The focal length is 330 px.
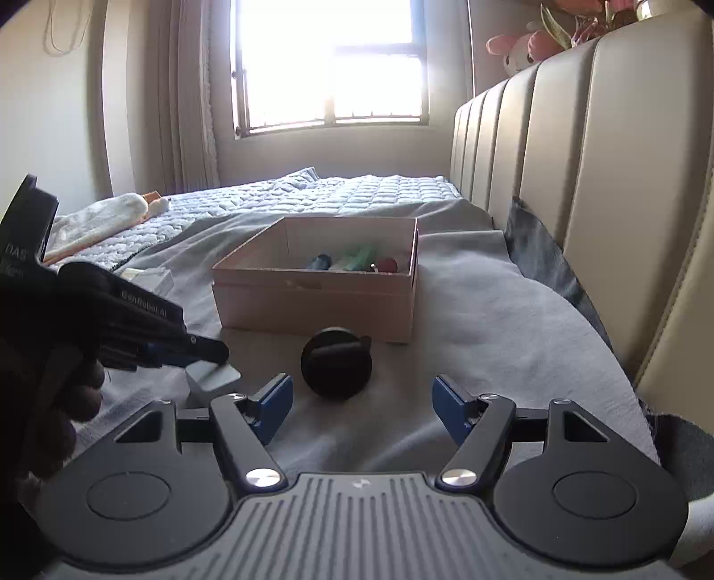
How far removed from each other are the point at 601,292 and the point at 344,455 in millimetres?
247

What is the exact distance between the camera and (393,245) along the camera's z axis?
1.514 feet

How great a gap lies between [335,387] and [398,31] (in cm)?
242.9

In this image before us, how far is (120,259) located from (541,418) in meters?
0.804

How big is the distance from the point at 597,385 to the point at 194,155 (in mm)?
2604

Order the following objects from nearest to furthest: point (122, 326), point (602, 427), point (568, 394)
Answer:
point (602, 427) → point (122, 326) → point (568, 394)

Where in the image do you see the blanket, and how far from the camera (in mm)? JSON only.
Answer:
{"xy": [469, 312], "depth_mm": 336}

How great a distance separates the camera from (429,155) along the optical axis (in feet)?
6.681

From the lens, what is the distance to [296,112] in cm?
207.6

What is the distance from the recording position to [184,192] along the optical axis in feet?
7.178

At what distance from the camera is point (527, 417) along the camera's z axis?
0.083 meters

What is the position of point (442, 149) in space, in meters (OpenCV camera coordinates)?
(0.532, -1.014, 2.002)

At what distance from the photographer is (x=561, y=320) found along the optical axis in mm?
256

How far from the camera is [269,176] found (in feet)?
7.325

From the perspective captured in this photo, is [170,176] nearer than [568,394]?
No

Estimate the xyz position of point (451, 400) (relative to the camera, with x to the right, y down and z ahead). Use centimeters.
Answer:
(3.0, 3.3, 10.6)

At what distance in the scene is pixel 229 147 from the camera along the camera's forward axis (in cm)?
214.3

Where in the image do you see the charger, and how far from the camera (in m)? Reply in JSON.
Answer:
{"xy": [212, 379], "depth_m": 0.215}

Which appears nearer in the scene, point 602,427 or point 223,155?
point 602,427
